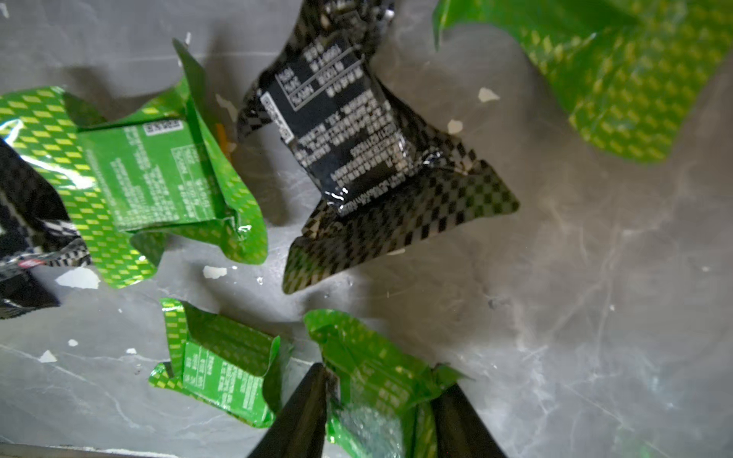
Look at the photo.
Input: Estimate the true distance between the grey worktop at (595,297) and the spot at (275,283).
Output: Around 13.0 cm, point to point.
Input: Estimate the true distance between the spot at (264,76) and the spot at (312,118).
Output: Around 1.8 cm, point to point.
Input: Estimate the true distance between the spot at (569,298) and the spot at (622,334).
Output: Around 2.7 cm, point to point.
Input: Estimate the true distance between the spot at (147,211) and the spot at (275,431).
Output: Around 8.1 cm, point to point.
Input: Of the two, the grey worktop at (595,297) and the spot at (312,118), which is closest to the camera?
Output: The spot at (312,118) is closest.
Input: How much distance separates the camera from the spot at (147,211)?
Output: Maybe 9.1 cm.
